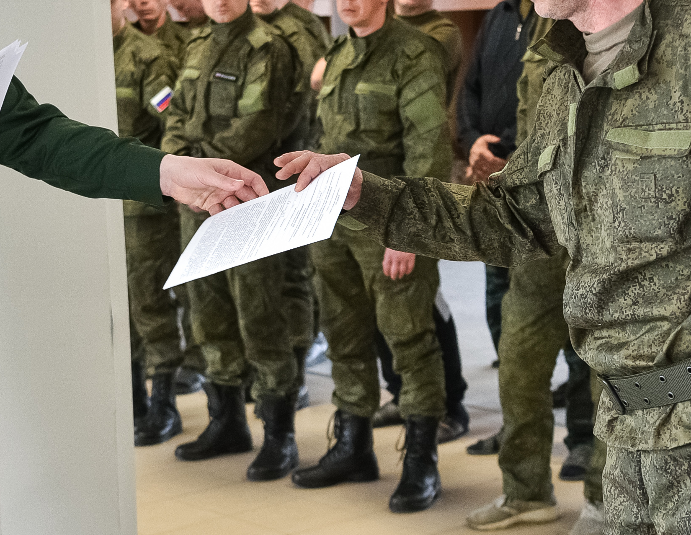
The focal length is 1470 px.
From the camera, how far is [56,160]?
2.55 metres

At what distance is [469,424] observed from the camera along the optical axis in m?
5.67

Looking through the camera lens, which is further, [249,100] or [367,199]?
[249,100]

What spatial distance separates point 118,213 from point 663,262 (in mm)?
1653

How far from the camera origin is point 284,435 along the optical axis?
203 inches

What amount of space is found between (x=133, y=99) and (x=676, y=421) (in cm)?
411

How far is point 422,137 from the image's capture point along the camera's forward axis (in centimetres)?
458

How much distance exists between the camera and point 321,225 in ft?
6.89

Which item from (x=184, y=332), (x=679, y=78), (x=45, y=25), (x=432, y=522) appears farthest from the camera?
(x=184, y=332)

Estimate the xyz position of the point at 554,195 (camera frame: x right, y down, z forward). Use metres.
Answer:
(0.31, -0.11, 2.22)

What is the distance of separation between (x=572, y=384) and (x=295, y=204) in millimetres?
2846

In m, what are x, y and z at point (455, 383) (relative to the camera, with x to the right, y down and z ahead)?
(0.42, 0.44, 5.64)

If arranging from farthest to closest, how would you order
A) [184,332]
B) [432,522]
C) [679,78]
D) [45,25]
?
1. [184,332]
2. [432,522]
3. [45,25]
4. [679,78]

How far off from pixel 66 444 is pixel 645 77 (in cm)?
179

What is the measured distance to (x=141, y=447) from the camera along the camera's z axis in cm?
553

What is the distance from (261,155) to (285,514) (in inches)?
49.8

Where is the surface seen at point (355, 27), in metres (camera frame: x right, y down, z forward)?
(0.03, -0.79, 4.81)

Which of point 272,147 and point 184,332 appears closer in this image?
point 272,147

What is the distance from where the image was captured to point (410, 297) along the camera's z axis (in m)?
4.66

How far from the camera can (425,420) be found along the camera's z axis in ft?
15.7

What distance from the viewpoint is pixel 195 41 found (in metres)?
5.43

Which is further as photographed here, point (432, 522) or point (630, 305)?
point (432, 522)

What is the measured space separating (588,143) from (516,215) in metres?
0.27
